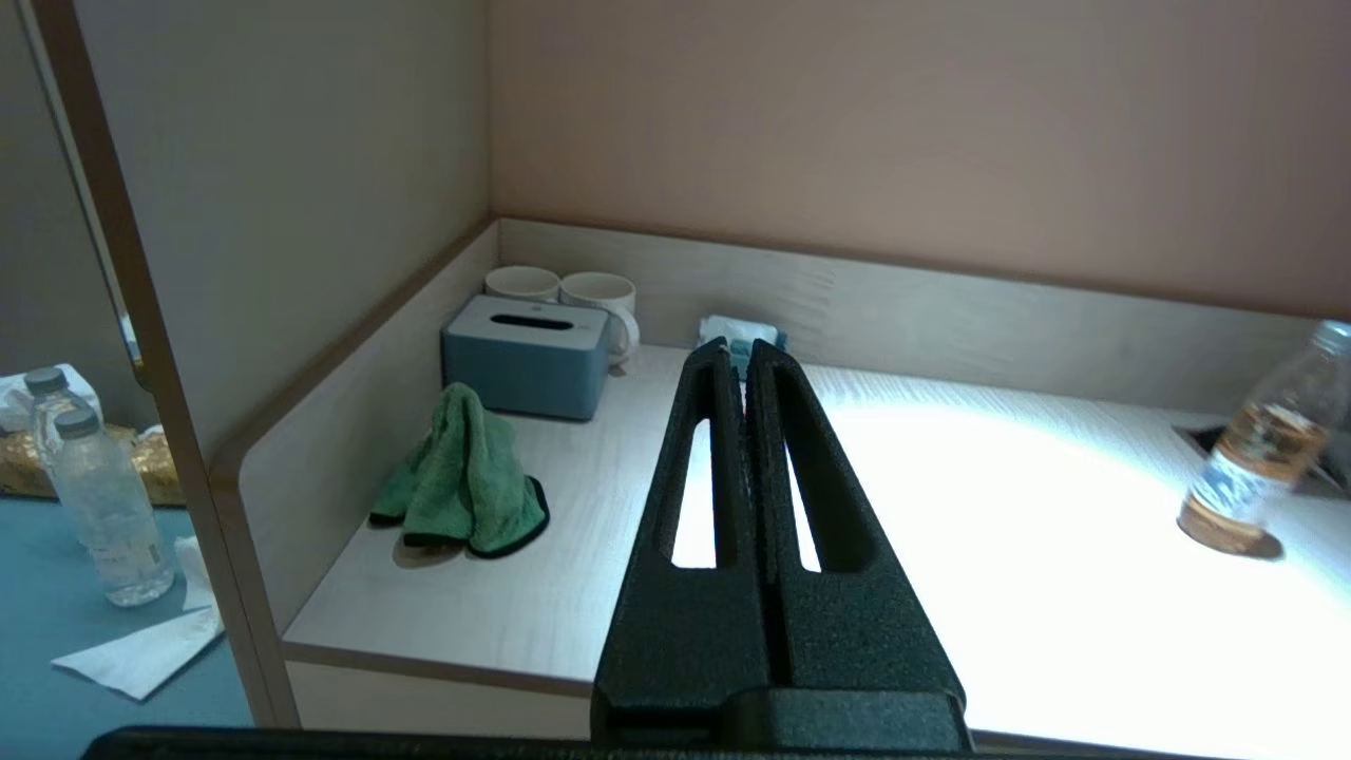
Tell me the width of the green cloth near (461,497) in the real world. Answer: around 13.6 centimeters
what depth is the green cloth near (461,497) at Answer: around 56.5 centimeters
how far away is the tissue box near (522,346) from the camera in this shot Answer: around 69.7 centimeters
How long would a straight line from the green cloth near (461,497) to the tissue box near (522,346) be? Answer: around 18.8 centimeters
